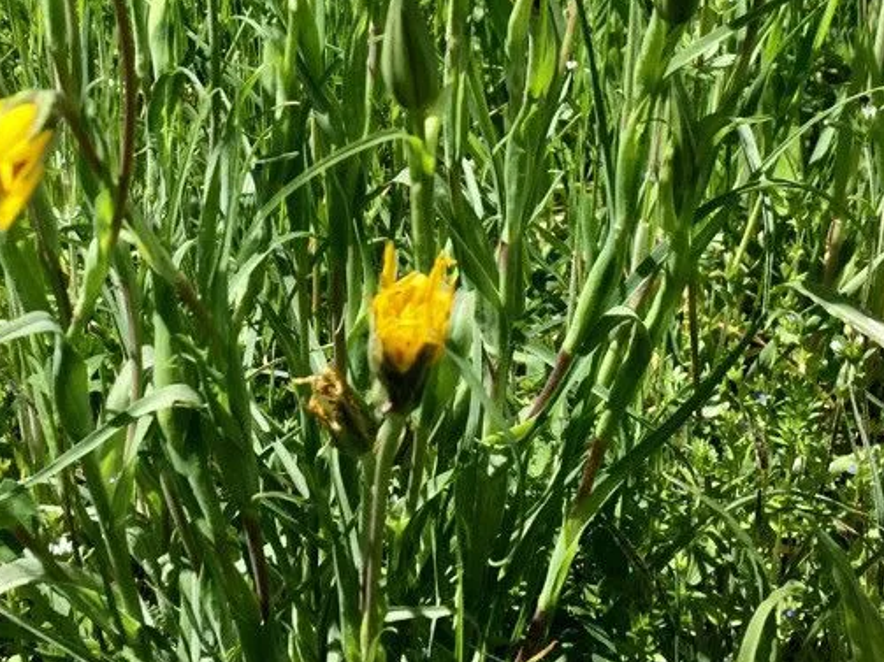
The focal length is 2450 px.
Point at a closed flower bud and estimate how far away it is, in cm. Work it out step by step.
Position in the image: (410, 327)
Endpoints: (396, 410), (442, 255)
Apparent size = √((442 − 396)² + (410 − 255)²) = 162 px
Actual size ≈ 3.1 cm
Depth = focal length × actual size ÷ apparent size = 2450 × 3.1 ÷ 162 = 46.9 cm
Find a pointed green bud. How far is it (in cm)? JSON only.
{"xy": [408, 51], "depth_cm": 51.5}
